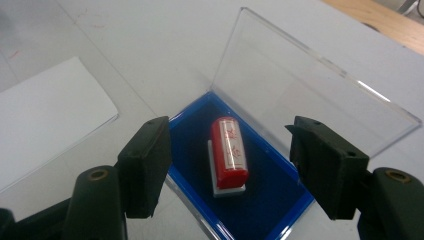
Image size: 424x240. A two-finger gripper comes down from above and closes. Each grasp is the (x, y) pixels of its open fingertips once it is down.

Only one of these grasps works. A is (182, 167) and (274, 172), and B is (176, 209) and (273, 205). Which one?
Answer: A

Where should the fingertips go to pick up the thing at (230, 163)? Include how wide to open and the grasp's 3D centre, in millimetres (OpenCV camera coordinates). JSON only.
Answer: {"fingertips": [[198, 164], [253, 157]], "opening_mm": 40, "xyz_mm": [11, 31, 160]}

